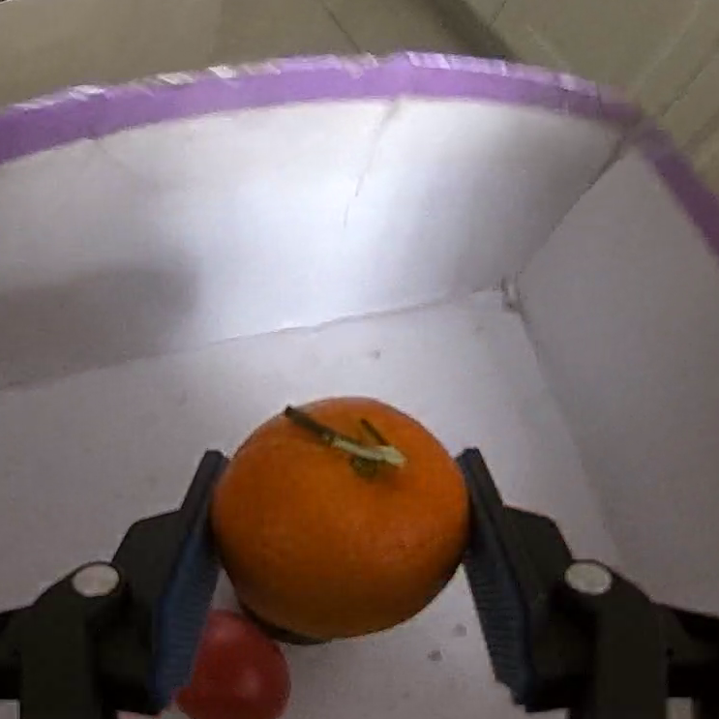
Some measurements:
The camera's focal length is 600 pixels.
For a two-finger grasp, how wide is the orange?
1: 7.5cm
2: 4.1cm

2

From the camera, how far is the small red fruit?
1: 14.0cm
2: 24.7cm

1

